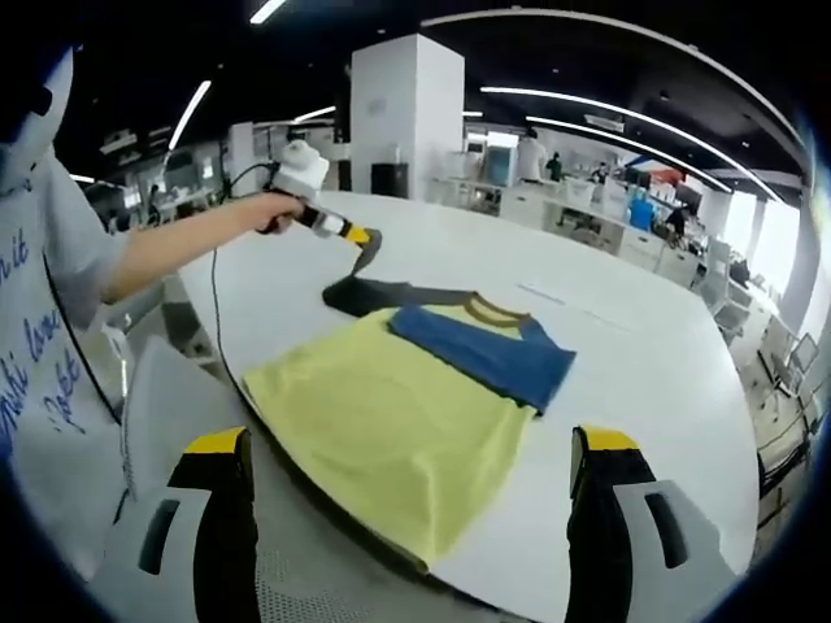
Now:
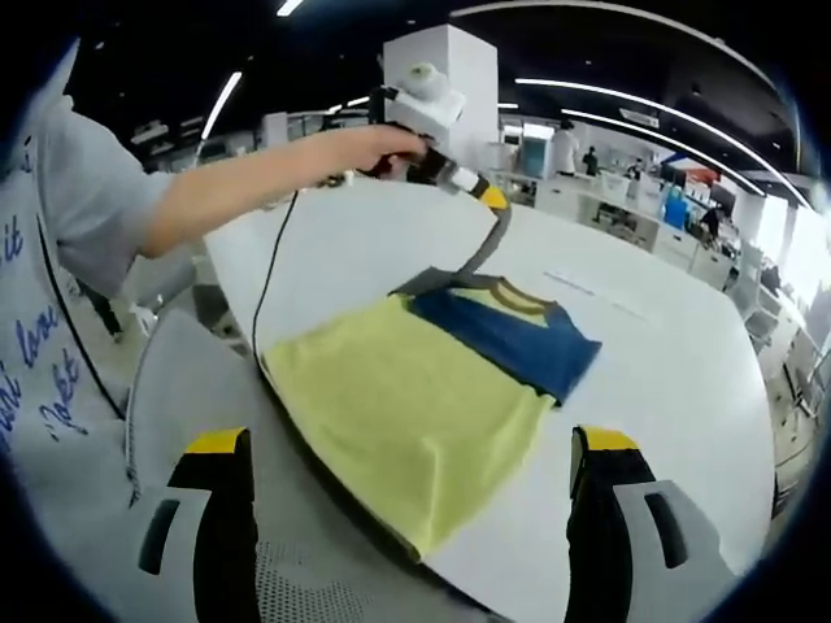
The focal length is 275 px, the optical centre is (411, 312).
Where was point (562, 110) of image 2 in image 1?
[527, 118]
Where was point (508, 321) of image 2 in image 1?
[484, 336]
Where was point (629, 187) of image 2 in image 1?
[594, 192]
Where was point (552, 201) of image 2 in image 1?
[517, 209]
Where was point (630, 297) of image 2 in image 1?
[600, 304]
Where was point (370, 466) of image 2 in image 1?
[367, 488]
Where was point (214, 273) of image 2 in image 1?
[186, 293]
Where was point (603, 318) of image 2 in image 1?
[576, 327]
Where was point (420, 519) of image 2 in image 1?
[421, 529]
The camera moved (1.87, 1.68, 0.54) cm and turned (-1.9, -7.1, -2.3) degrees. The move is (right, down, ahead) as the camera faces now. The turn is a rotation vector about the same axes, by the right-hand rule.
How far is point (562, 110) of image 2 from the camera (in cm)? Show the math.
Match in image 1: (527, 118)
Lens distortion: too large to triangulate
Depth: about 431.8 cm
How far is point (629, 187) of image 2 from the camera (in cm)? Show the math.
Match in image 1: (594, 192)
Lens distortion: too large to triangulate
Depth: about 158.9 cm
